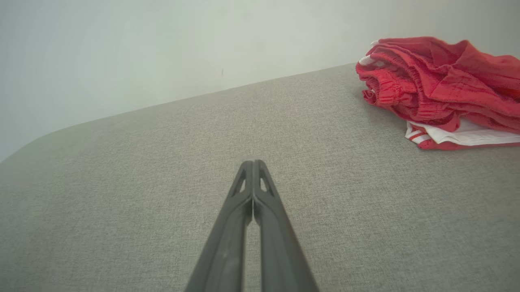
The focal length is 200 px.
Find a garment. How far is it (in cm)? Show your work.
Location: (439, 82)
Edges: (437, 127), (439, 40)
Size in the image = √((439 - 437)² + (127 - 40)²) = 87 px
Real size ≈ 7.9 cm
Distance from the camera = focal length · real size / size in the image = 200 · 7.9 / 87 = 18.2 cm
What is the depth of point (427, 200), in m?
0.16
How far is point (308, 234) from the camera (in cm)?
16.0
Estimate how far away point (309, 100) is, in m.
0.30
